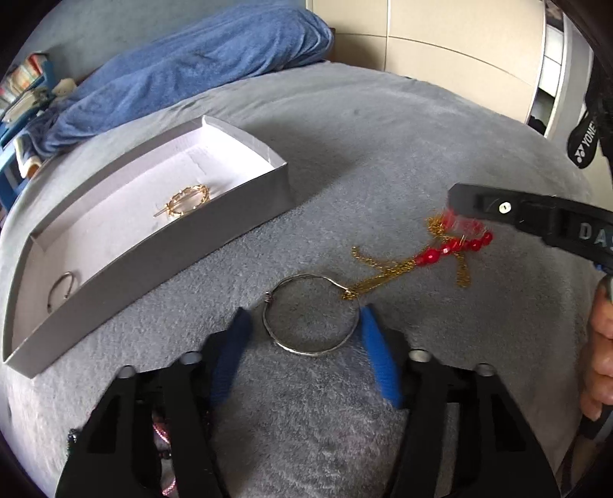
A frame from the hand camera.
How far does the surface at <206, 308> lie from the point of view of this shot? Tell me briefly.
Depth: 12.1 cm.
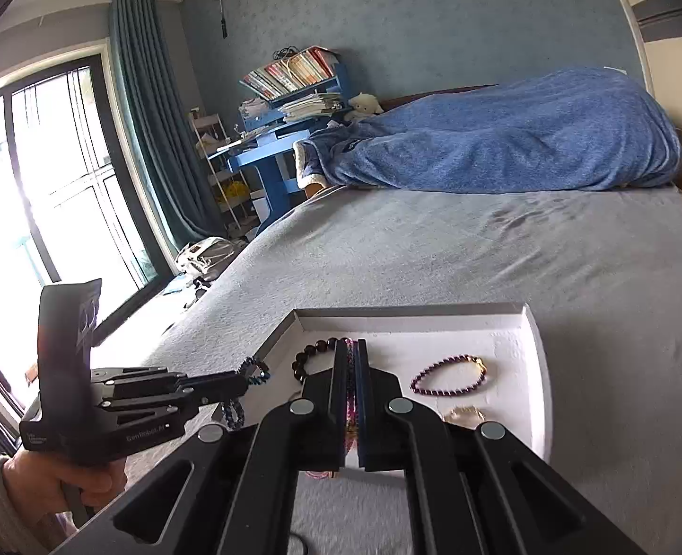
How far does the surface at <109, 296> lie from the point of view of this shot? Tell me briefly.
Depth: 156.0 cm.
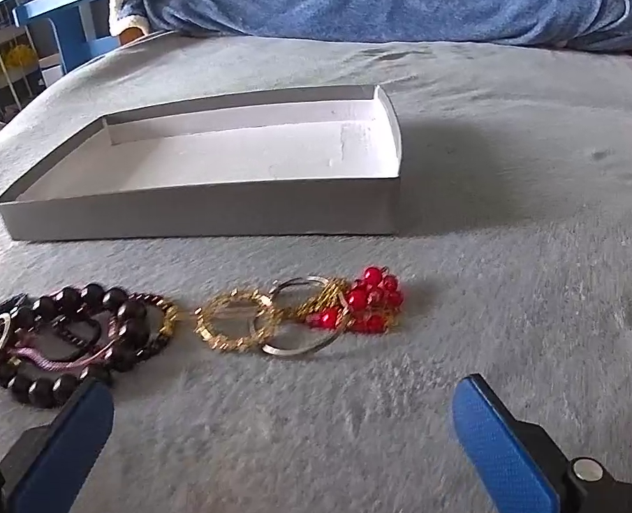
How far does the surface at <524, 273> lie from the point of view of this shot? Tell me briefly.
Depth: 21.5 cm.
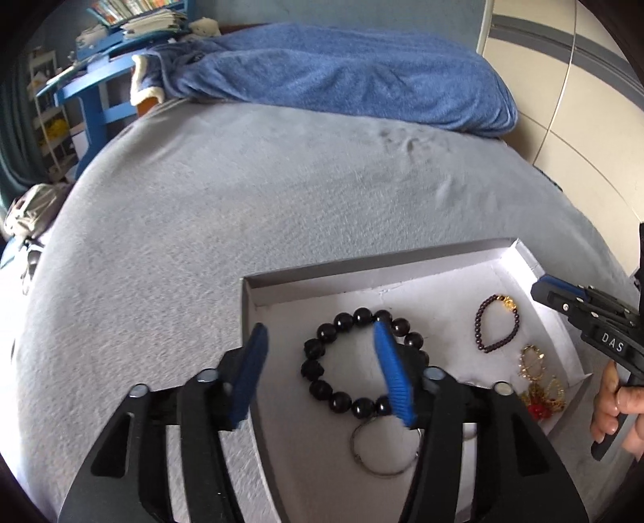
How far does the surface at <201, 223> lie from the point of view of this shot? Tell me briefly.
Depth: 23.8 cm.
